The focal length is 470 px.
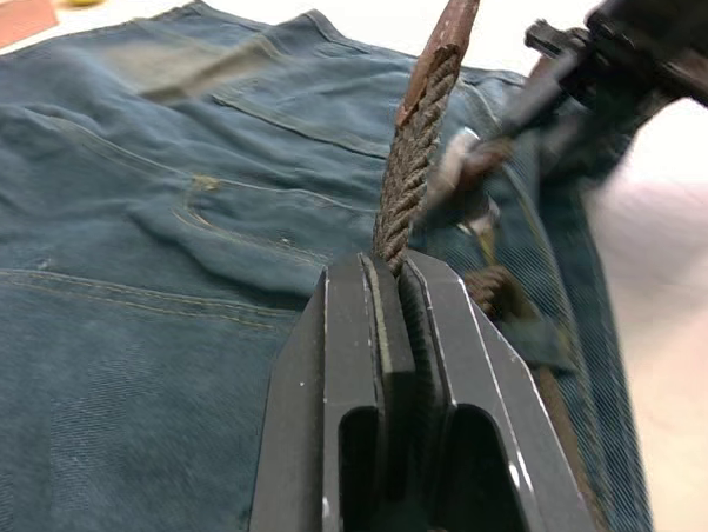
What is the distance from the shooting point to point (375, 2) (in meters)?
0.542

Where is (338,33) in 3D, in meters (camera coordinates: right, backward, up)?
(-0.015, -0.432, 0.219)

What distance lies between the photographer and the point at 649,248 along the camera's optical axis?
8.97 inches

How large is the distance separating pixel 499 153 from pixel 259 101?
0.647 feet

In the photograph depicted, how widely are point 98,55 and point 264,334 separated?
36.2cm

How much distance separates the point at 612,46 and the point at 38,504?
254 mm

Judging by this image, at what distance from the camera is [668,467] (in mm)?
150

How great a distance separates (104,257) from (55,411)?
7.6cm

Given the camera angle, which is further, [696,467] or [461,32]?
[696,467]

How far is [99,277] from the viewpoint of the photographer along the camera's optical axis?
0.649ft

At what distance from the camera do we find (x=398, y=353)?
0.207 feet

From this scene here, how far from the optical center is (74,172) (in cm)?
24.6

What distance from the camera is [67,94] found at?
0.321 m

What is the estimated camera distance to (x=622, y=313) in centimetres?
19.8

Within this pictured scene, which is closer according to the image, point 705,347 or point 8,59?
point 705,347

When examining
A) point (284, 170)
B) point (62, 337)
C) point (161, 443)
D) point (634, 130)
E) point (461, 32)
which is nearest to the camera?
point (461, 32)

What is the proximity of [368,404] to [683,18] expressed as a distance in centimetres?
19.5

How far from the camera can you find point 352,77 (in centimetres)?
36.0

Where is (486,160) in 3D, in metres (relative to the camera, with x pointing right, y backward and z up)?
(0.055, -0.195, 0.044)

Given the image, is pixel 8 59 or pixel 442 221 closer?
pixel 442 221

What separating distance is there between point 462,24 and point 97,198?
8.19 inches

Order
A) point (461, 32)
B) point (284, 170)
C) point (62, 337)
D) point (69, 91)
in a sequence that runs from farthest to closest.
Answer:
1. point (69, 91)
2. point (284, 170)
3. point (62, 337)
4. point (461, 32)

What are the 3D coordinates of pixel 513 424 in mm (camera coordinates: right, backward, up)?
(19, -56, -19)
